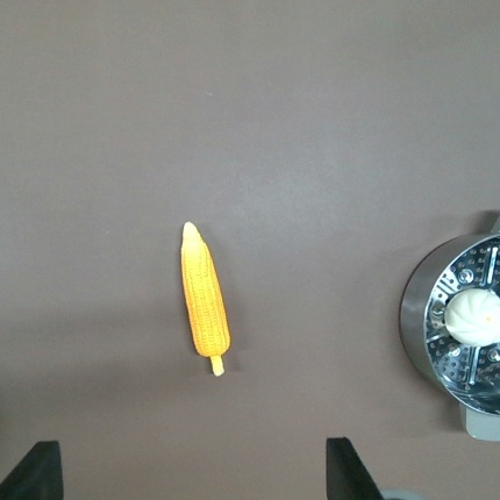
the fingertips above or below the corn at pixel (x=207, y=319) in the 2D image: below
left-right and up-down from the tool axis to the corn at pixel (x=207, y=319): 0.8 centimeters to the left, 3.8 centimeters down
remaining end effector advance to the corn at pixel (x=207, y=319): 41.7 centimeters
